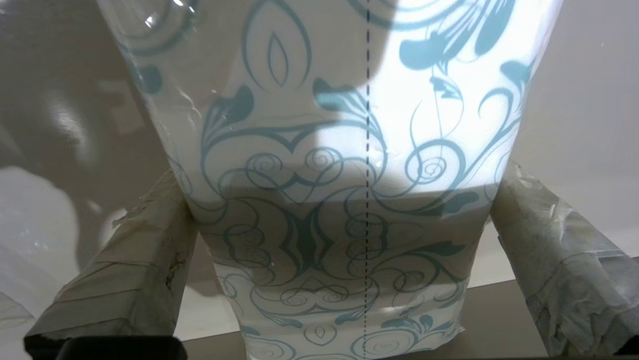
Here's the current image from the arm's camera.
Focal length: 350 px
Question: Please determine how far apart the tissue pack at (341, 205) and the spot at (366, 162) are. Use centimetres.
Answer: 1.3 centimetres or so.

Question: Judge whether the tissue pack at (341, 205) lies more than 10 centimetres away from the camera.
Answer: no

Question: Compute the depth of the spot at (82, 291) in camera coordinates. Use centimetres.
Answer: 6.7 centimetres.

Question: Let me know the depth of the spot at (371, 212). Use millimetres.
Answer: Depth: 84 millimetres.

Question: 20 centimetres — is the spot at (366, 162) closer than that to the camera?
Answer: yes

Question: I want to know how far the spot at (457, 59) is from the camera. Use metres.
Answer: I'd estimate 0.063 metres.

